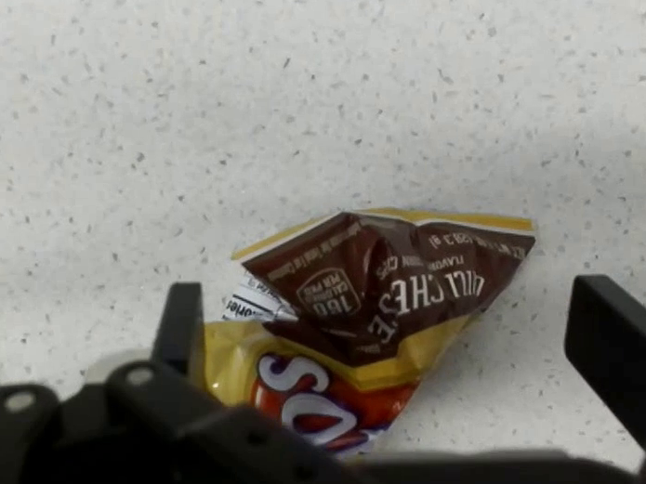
Give an estimate of the distance between the surface at (386, 111) and the surface at (487, 477). (Unit: centimetres) Number only.
Answer: 17.0
How much farther from the camera is the surface at (386, 111) than the surface at (487, 477) (centimetres)? Number only.
Answer: 15.1
Depth order question: does the surface at (112, 220) come after the surface at (637, 413) going away from the camera? Return a boolean.
Answer: true
The surface at (505, 150) — depth (centimetres)? Number only.
Answer: 25.4
What is the depth value of the surface at (19, 315) (centimetres)? Number only.
Answer: 26.2
How far away from the viewer does the surface at (645, 336) sit (centimetres)? Number only.
Answer: 13.5
